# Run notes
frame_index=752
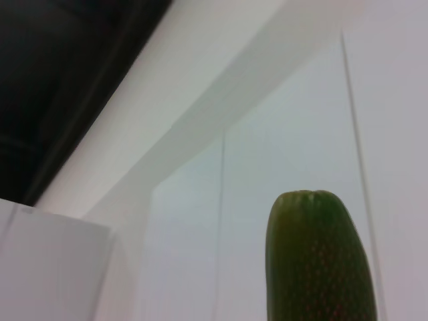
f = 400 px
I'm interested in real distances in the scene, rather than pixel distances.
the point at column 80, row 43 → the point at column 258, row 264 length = 211.1 cm
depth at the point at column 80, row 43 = 239.1 cm
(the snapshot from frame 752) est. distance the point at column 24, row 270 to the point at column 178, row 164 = 72.8 cm
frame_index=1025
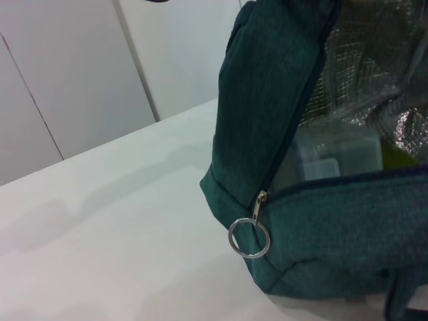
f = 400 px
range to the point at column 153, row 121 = 165.6 cm
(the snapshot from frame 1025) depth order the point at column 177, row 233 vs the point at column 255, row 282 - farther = The point at column 177, row 233
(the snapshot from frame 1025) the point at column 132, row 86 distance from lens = 157.6 cm
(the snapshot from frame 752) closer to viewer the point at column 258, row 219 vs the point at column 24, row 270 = The point at column 258, row 219
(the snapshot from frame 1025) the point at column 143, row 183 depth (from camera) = 60.5 cm
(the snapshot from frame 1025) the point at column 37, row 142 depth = 151.6 cm
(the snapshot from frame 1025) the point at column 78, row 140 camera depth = 157.4 cm
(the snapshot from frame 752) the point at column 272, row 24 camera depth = 88.6 cm
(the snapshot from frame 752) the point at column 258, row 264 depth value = 67.6 cm
